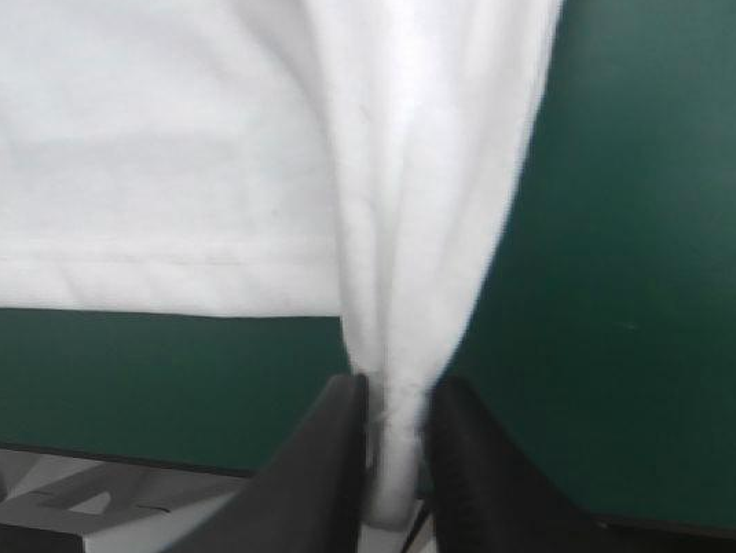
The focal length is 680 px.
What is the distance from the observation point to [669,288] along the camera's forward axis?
0.15 metres

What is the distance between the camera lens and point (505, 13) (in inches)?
5.19

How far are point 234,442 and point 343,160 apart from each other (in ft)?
0.35

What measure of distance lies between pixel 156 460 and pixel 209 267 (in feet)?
0.23

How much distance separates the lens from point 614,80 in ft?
0.49

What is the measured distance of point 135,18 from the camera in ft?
0.54

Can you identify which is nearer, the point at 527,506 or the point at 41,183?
the point at 527,506

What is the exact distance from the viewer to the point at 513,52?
0.13m

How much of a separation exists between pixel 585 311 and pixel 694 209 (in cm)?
3.4

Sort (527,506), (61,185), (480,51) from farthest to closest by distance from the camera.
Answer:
(61,185)
(480,51)
(527,506)

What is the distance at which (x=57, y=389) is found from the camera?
0.719 feet

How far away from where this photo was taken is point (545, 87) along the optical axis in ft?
0.50

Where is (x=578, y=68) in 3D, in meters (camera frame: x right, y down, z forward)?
(0.047, -0.047, 0.149)

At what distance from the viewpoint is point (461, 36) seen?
0.13 meters

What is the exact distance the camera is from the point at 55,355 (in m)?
0.22

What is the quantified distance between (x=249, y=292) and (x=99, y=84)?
65 millimetres

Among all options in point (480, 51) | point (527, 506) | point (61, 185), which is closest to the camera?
point (527, 506)

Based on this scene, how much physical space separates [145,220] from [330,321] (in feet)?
0.19

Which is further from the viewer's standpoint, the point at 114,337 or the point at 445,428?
the point at 114,337

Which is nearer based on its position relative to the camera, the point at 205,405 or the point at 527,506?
the point at 527,506

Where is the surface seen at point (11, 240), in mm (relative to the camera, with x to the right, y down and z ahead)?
(-101, -11, 199)

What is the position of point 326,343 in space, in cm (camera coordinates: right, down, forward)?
(-1.1, 1.8, 18.1)

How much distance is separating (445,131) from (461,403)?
5.2 centimetres
